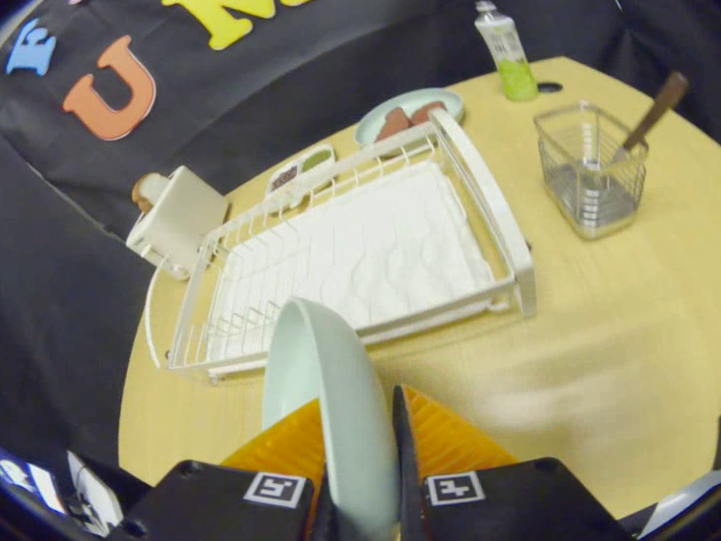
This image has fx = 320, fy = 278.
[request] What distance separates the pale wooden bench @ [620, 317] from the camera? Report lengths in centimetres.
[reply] roughly 19.7 cm
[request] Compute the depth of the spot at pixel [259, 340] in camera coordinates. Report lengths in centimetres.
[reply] roughly 38.2 cm
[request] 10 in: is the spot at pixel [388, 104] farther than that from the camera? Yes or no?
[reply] yes
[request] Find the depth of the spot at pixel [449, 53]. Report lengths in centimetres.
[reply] roughly 54.4 cm
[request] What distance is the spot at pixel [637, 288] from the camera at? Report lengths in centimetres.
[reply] roughly 19.9 cm
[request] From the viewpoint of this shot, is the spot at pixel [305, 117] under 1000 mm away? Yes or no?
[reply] yes
